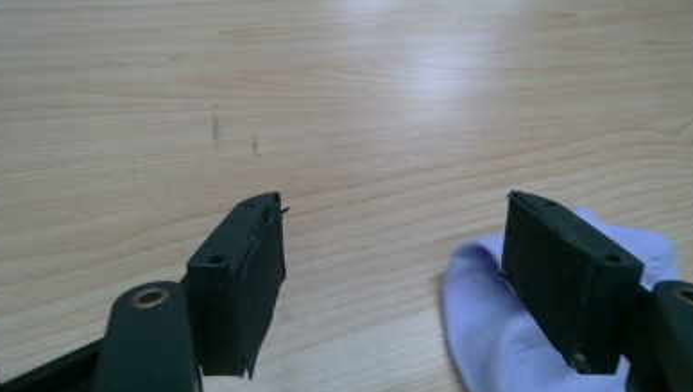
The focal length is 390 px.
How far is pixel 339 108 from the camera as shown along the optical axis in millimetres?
242

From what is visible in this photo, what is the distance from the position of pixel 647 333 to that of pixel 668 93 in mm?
322

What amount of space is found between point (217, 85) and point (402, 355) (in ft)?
0.623

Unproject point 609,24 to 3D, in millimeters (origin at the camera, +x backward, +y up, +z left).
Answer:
(-354, 161, -246)

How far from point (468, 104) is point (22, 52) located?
0.285m

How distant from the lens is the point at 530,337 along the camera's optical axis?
16.2cm

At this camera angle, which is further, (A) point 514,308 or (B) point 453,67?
(B) point 453,67

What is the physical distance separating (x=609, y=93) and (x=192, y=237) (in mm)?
303

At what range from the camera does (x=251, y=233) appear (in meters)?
0.081

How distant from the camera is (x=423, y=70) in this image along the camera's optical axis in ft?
0.904

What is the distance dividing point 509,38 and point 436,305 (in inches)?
9.89

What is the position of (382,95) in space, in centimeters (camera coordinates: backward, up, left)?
(-25.4, 6.6, -2.4)

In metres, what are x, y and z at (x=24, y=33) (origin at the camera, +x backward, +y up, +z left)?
(-0.255, 0.106, 0.210)

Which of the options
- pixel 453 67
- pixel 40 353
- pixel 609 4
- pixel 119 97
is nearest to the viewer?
pixel 40 353

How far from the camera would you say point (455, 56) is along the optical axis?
0.957ft

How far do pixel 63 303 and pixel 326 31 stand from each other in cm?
23.8

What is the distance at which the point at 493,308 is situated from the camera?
0.169 metres

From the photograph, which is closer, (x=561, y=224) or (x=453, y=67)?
(x=561, y=224)

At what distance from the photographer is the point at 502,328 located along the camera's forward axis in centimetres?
16.3

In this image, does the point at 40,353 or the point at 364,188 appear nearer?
the point at 40,353

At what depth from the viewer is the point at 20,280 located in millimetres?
158

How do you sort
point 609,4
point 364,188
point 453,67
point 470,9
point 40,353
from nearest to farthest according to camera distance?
point 40,353 < point 364,188 < point 453,67 < point 470,9 < point 609,4

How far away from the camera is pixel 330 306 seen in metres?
0.165
